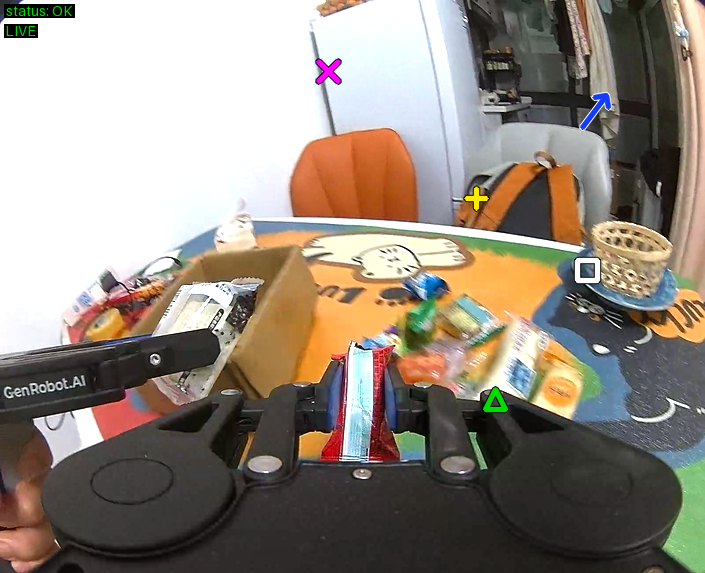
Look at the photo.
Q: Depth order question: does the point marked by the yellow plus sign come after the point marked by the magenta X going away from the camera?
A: no
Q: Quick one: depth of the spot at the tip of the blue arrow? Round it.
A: 150 cm
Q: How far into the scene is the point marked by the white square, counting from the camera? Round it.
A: 35 cm
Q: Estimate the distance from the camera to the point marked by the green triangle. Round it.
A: 9 cm
